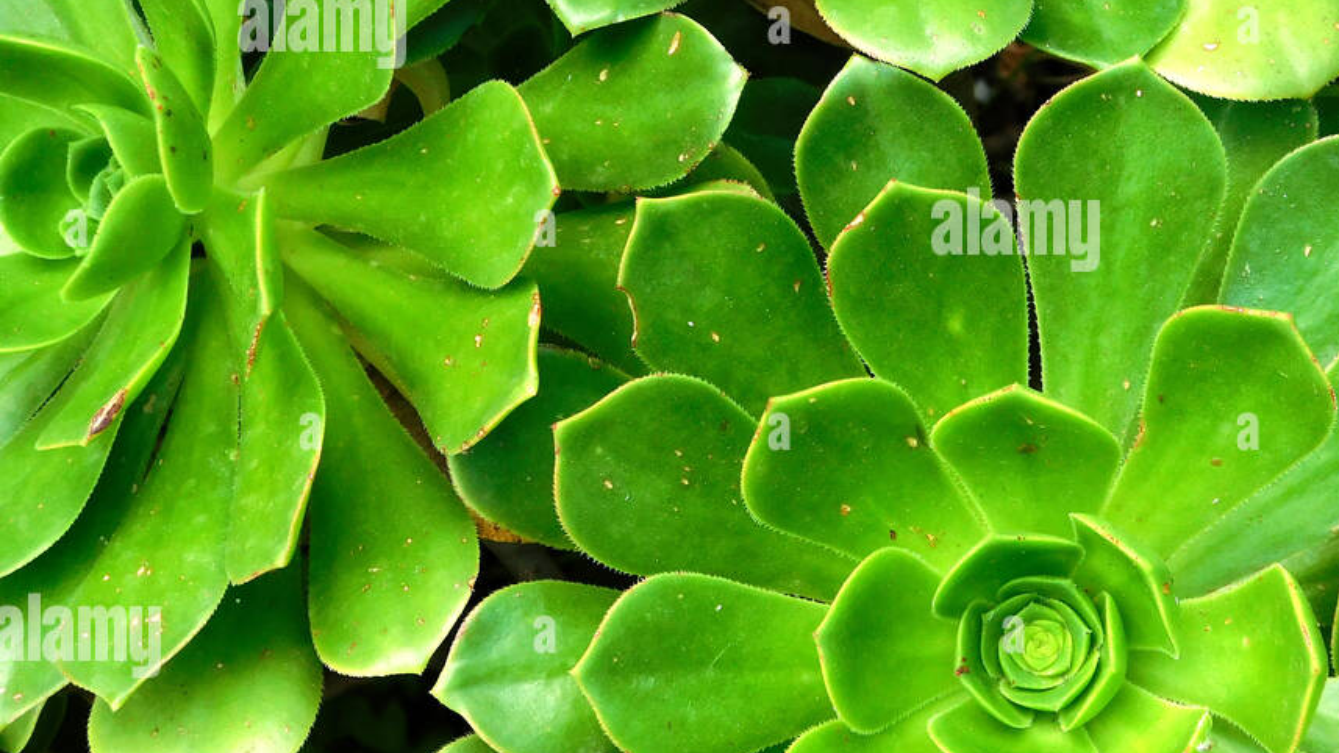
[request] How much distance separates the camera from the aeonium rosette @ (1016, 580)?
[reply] 21.8 in.
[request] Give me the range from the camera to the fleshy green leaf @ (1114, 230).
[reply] 22.3 in.
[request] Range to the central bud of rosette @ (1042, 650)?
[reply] 21.7 in.
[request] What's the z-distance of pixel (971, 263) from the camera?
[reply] 21.9 in.
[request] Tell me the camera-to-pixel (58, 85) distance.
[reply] 22.9 in.
